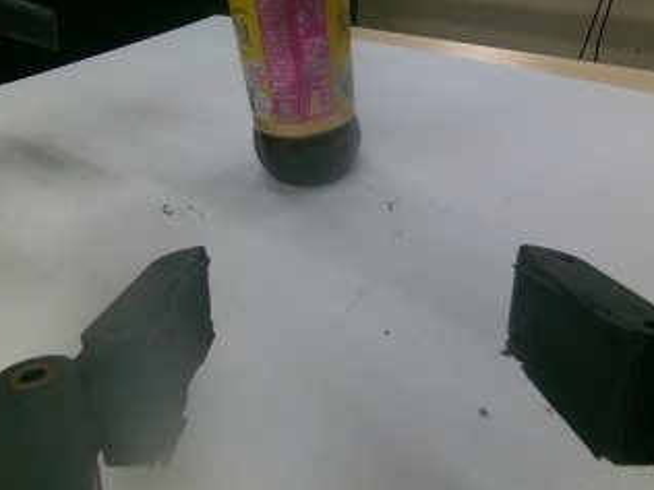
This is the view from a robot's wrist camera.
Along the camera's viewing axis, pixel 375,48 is 450 mm out.
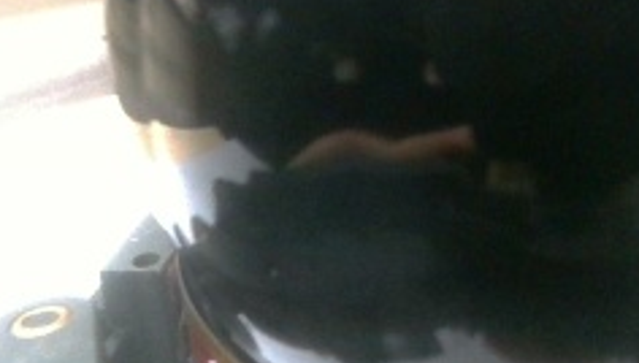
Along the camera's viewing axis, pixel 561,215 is 49 mm out.
